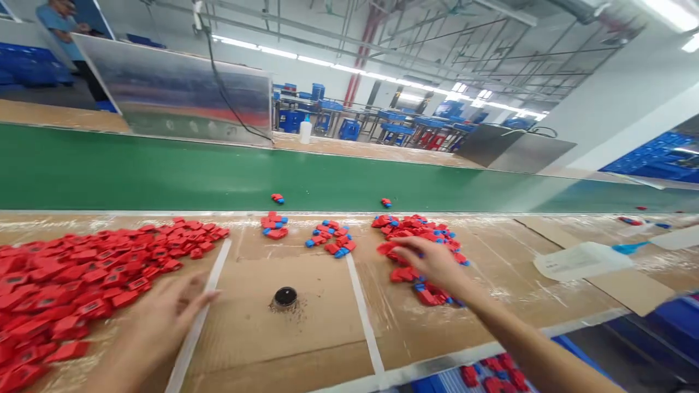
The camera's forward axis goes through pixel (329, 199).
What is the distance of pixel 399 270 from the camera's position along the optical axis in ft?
1.242

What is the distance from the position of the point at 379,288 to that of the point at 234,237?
35.5 cm

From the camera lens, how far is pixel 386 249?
334mm

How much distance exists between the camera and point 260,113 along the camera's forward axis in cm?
79.9

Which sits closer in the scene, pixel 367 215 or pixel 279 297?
pixel 279 297

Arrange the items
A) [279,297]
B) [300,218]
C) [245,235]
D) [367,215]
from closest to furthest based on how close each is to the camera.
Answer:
[279,297] → [245,235] → [300,218] → [367,215]

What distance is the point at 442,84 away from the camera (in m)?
8.024

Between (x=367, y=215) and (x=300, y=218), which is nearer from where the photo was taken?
(x=300, y=218)

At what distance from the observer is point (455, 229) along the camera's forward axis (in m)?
0.585

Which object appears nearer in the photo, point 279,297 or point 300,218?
point 279,297

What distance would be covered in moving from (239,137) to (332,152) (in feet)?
1.639

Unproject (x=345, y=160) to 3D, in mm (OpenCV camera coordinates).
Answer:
(92, -306, 1031)

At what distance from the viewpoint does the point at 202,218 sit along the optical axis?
1.436ft

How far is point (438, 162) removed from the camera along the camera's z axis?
1364 mm

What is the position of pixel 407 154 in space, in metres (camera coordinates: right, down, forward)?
(0.603, -0.464, 1.344)

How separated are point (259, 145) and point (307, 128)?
31.4cm

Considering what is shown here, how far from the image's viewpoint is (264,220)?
441 millimetres

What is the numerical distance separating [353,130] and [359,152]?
10.132 ft

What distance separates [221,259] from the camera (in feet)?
1.169

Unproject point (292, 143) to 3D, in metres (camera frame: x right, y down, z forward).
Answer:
(-0.227, -0.456, 1.065)

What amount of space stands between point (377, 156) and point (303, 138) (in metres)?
0.496

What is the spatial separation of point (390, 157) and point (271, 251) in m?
1.072

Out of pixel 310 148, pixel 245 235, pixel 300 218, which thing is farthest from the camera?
pixel 310 148
